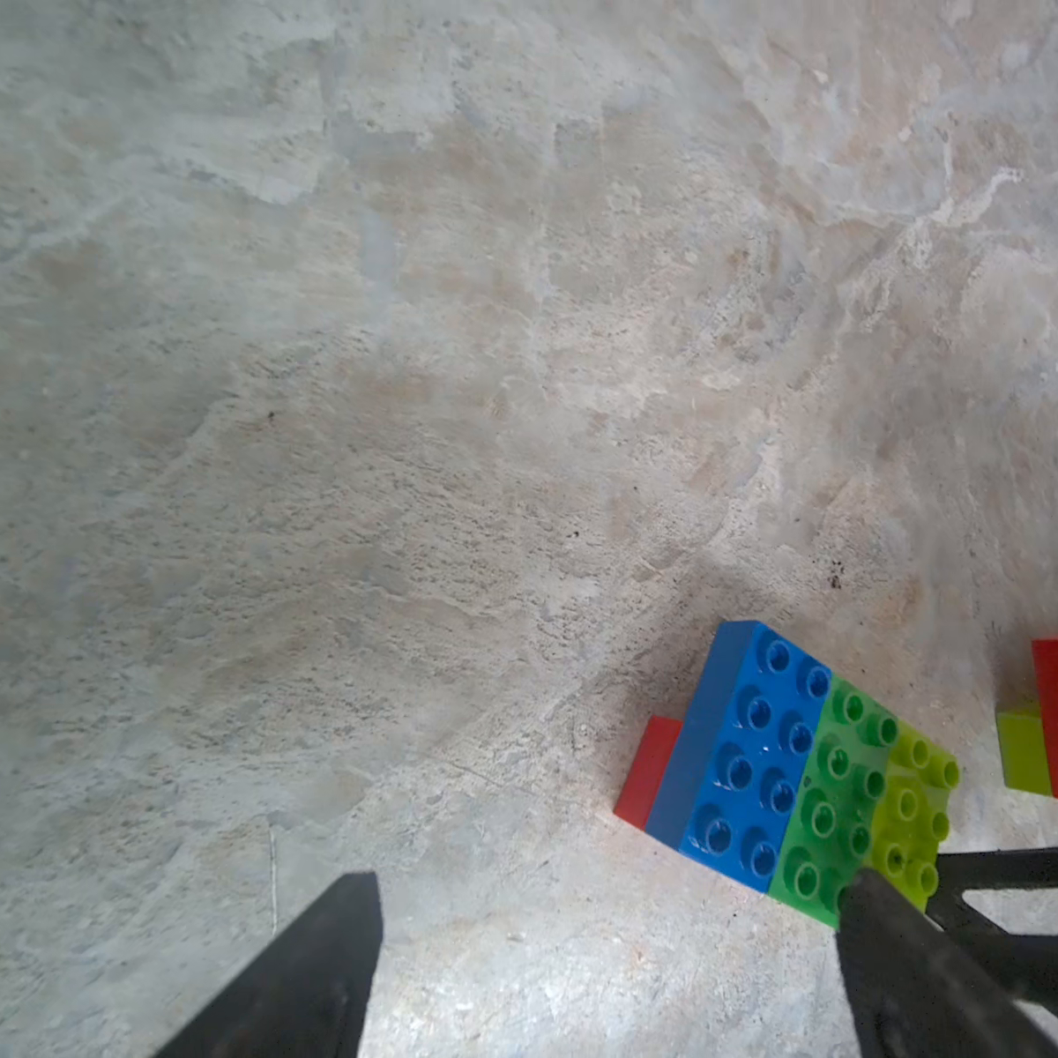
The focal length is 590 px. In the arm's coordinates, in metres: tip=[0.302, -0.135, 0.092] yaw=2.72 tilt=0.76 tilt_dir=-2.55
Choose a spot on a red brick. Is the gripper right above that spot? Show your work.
Red brick: at (650, 776)
Going straight down, the gripper lands at: (483, 791)
Error right in the image ≈ 0.047 m
Error up in the image ≈ 0.001 m
Image right, in the arm's axes = (cos(yaw), sin(yaw)) = (cos(2.72), sin(2.72)) = (-0.912, 0.409)
Image up, in the arm's axes = (-sin(yaw), cos(yaw)) = (-0.409, -0.912)
Move = error right × image right + error up × image up = 0.047 × (-0.912, 0.409) + 0.001 × (-0.409, -0.912) = (-0.043, 0.018) m
Goal = tip + move = (0.302, -0.135) + (-0.043, 0.018) = (0.259, -0.117) m
Distance to move = √((-0.043)² + 0.018²) = 0.047 m
Lined up (within 0.02 m)? 0.047 ≥ 0.02, so no
